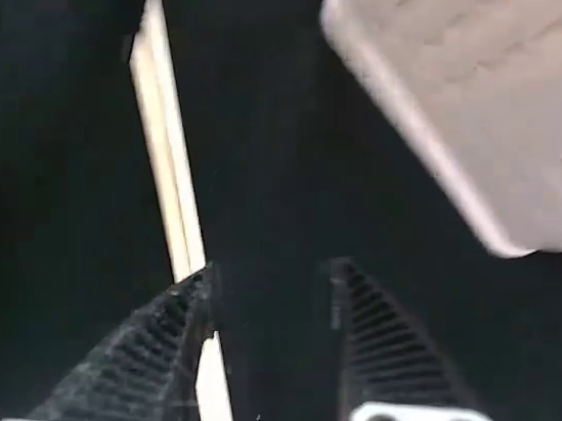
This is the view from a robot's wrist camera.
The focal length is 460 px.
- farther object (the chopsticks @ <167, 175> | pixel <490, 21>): The chopsticks @ <167, 175>.
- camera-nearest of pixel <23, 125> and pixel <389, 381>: Pixel <389, 381>.
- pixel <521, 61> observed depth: 14.0 cm.
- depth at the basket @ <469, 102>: 16.8 cm.
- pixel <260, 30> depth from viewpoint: 17.5 cm.
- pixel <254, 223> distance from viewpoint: 17.4 cm.
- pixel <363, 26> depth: 18.2 cm.
